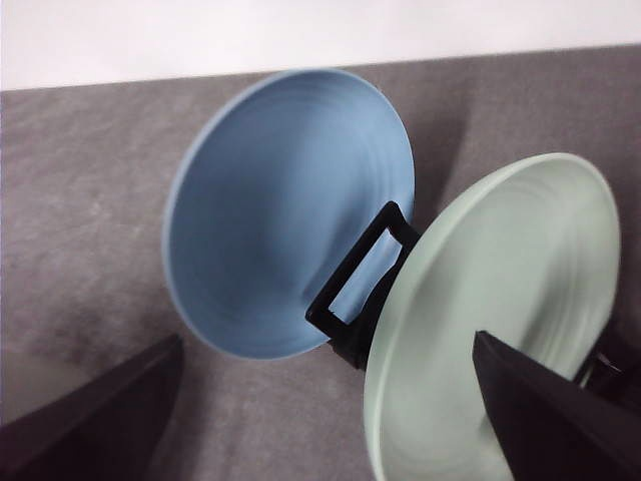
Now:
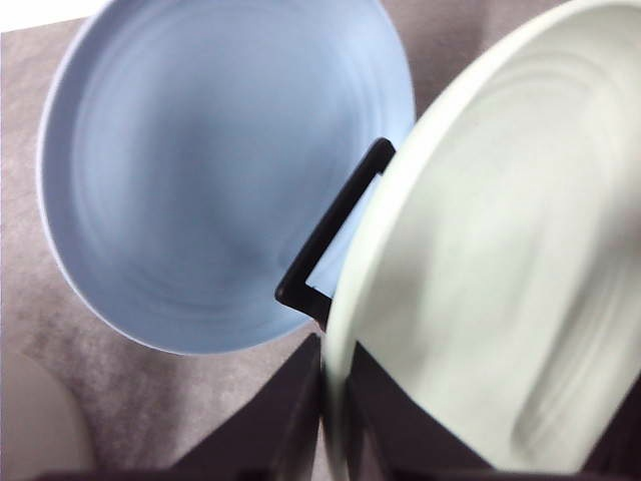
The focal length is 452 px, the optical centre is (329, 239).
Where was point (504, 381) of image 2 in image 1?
hidden
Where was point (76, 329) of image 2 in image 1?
[112, 346]
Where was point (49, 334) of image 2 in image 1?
[86, 350]
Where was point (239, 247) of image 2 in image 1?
[277, 277]
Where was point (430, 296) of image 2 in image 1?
[428, 308]
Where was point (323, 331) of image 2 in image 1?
[333, 352]
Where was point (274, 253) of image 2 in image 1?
[301, 284]
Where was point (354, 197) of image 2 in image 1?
[367, 245]
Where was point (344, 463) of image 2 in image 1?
on the gripper
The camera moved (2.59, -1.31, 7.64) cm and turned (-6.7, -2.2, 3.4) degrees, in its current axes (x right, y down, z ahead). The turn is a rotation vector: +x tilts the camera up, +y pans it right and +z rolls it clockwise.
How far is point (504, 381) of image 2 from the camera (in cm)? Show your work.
Match in image 1: hidden, so can't triangulate
Depth ≈ 17.2 cm
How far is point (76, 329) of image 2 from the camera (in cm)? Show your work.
Match in image 1: (112, 346)
Lens distortion: small
With the camera's turn undone = (112, 346) rotated by (6.7, 2.2, -3.4) degrees = (142, 302)
Parallax in x = 142 − 76 = 66 px
Pixels from centre = 142 − 329 = -187 px
Depth = (focal length × move right − pixels from centre × move ahead) / parallax = (452 × 2.59 − (-187) × 7.64) / 66 = (1170.68 − (-1428.68)) / 66 = 2599.36 / 66 = 39.4 cm
